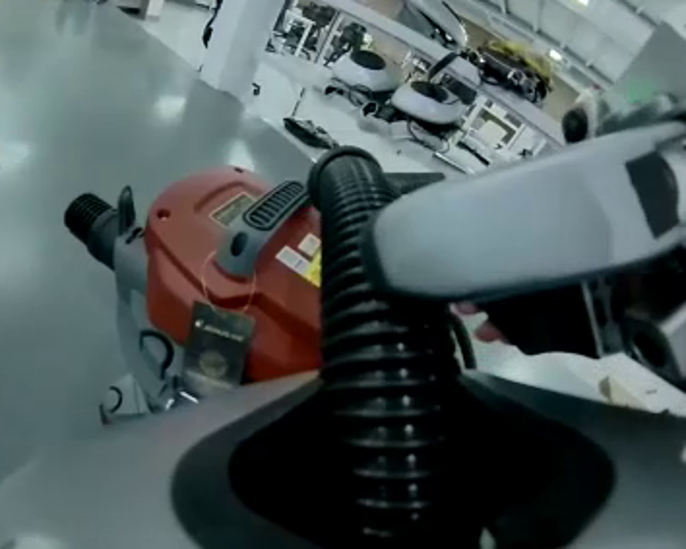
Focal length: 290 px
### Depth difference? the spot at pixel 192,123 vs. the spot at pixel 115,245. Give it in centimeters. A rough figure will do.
Depth-wise, the spot at pixel 192,123 exceeds the spot at pixel 115,245 by 86 centimetres.

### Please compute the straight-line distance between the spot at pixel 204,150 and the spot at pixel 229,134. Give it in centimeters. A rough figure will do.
Taking depth into account, the spot at pixel 204,150 and the spot at pixel 229,134 are 21 centimetres apart.

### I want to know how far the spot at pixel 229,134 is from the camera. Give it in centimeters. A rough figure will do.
The photo places the spot at pixel 229,134 at a depth of 118 centimetres.

